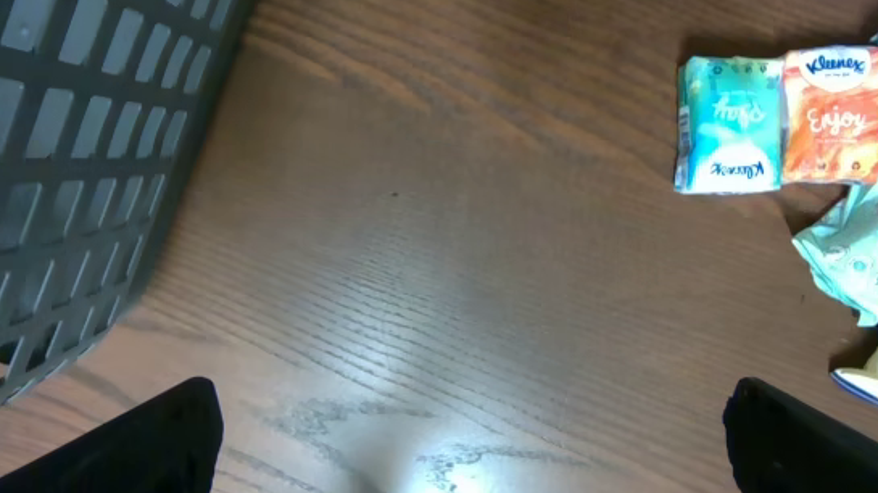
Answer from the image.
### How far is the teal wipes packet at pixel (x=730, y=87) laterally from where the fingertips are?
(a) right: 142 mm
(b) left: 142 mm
a

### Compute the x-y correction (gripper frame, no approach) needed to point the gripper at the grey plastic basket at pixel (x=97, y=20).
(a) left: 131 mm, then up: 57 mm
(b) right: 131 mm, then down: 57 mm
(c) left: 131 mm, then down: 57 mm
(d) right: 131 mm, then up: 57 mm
a

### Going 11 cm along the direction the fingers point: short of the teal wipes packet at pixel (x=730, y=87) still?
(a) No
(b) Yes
b

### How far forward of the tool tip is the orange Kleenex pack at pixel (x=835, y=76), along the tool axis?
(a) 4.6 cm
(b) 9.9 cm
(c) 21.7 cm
c

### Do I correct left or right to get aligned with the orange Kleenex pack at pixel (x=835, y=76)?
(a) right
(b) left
a

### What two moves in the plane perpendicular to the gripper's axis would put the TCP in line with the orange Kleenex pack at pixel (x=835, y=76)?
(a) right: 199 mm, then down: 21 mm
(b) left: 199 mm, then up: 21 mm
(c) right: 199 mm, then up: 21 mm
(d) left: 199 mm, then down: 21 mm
c

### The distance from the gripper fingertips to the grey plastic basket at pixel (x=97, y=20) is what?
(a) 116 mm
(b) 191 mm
b

